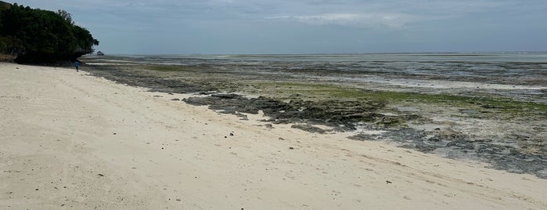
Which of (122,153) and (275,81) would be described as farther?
(275,81)

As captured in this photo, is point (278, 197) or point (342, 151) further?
point (342, 151)

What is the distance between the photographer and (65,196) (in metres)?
4.73

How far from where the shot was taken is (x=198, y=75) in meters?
36.2

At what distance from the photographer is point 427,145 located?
962cm

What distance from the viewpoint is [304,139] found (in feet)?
32.2

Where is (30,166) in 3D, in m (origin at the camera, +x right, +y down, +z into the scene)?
(-3.52, 0.89, 5.66)

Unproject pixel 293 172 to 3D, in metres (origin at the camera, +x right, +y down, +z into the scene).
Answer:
(0.33, 1.13, 6.52)

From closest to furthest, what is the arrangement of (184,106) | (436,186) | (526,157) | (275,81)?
(436,186)
(526,157)
(184,106)
(275,81)

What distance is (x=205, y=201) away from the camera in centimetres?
496

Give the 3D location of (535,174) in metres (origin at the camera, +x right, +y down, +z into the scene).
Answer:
(4.91, 1.30, 7.29)

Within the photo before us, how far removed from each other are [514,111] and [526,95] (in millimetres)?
6435

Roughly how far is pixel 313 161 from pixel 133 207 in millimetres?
3744

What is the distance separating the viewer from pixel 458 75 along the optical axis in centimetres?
3625

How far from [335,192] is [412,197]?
3.63 feet

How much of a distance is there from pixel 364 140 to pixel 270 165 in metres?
3.94

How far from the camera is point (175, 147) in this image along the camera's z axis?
772 centimetres

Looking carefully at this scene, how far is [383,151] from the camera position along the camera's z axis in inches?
347

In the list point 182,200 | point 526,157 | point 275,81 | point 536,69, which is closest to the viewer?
point 182,200

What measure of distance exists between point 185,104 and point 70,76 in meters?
15.6

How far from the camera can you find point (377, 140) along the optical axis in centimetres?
1005

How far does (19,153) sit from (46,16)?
46.3 m

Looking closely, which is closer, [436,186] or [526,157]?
[436,186]
